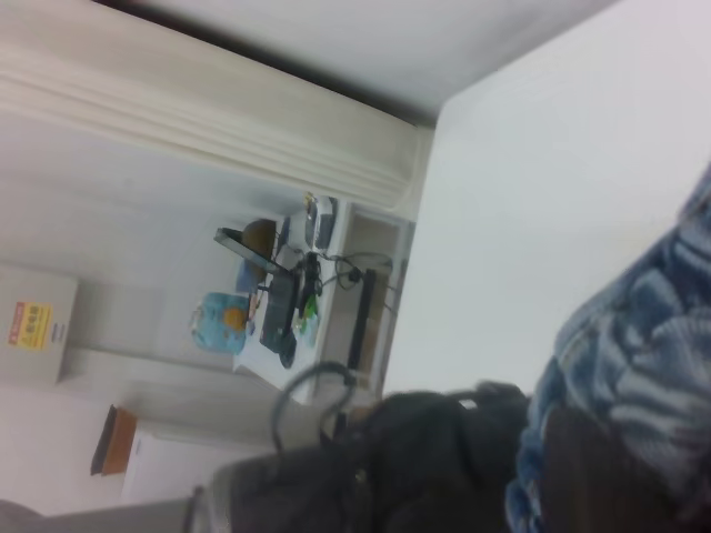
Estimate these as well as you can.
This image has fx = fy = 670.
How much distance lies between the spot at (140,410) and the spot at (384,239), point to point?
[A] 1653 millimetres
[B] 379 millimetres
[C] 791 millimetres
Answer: [A] 1653 millimetres
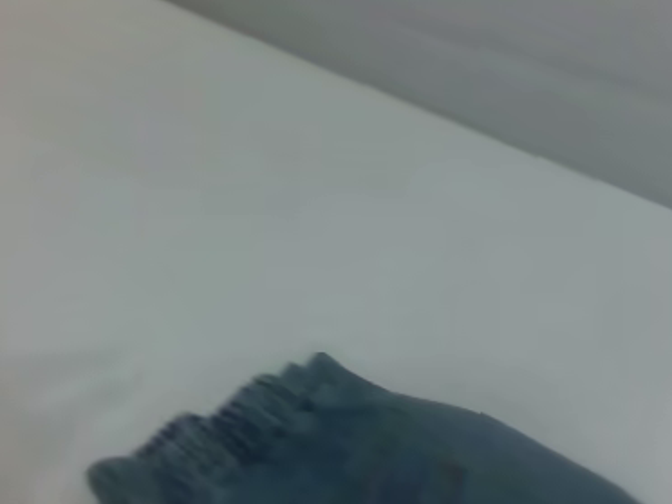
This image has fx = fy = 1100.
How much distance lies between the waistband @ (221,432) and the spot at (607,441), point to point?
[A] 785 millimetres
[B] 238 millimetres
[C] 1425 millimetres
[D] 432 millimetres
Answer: [B] 238 millimetres
